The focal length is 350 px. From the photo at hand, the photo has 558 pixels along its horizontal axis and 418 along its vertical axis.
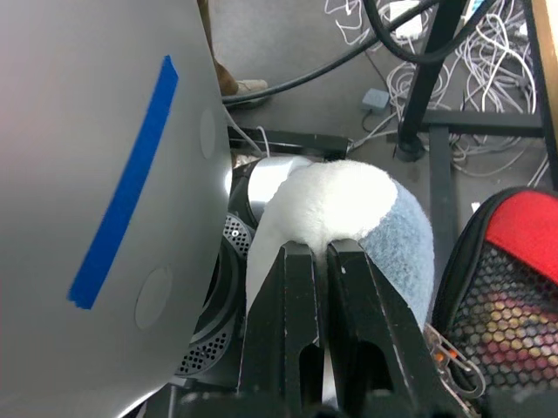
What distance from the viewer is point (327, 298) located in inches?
3.26

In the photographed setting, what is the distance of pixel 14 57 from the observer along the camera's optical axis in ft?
0.26

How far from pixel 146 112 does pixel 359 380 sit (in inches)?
3.92

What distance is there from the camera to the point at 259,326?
66 millimetres

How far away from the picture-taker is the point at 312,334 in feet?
0.20

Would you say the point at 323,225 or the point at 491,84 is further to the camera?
the point at 491,84

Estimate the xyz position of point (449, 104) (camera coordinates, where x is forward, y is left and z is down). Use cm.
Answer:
(97.0, -49.7, -29.9)

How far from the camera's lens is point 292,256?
83mm

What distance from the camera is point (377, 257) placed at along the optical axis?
0.320 feet

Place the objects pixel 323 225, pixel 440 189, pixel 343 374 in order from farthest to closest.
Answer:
pixel 440 189, pixel 323 225, pixel 343 374

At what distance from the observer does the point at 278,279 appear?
0.08m

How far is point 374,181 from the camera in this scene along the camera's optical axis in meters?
0.10

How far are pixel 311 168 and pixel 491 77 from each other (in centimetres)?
113.8

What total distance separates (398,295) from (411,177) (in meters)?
0.91

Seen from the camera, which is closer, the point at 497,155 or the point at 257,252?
the point at 257,252

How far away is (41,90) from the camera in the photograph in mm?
84

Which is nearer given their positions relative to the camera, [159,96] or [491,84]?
[159,96]

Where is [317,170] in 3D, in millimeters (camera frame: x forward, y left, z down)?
(104, -13, -12)

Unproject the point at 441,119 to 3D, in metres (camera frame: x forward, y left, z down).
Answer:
(0.859, -0.420, -0.225)

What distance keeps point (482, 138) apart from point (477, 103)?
125mm

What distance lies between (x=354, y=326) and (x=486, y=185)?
0.95 metres

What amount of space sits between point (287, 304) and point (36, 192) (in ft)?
0.22

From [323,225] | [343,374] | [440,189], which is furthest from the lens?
[440,189]
